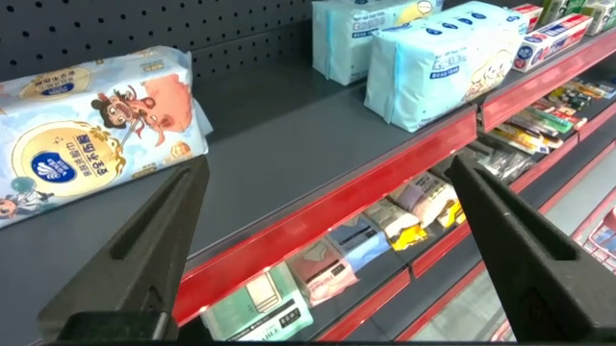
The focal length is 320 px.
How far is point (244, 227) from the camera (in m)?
0.290
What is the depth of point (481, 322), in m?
1.139
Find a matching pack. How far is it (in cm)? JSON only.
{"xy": [91, 125], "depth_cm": 28.5}
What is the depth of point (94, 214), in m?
0.310
